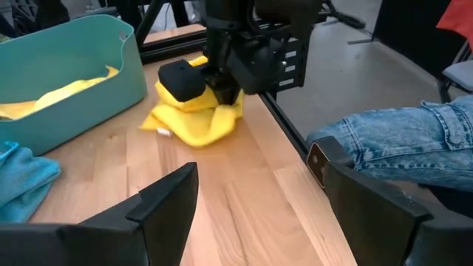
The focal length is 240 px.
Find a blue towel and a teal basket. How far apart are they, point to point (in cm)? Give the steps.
Blue towel: pixel (28, 172), depth: about 31.2 cm
Teal basket: pixel (63, 55), depth: about 44.9 cm
Offset in the image plane: about 20.9 cm
Depth offset = 44.9 - 31.2 = 13.7 cm
Total distance = sqrt(offset in the image plane^2 + depth offset^2) = sqrt(20.9^2 + 13.7^2) = 25.0 cm
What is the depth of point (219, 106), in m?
0.37
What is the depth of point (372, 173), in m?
0.30
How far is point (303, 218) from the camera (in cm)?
26.9
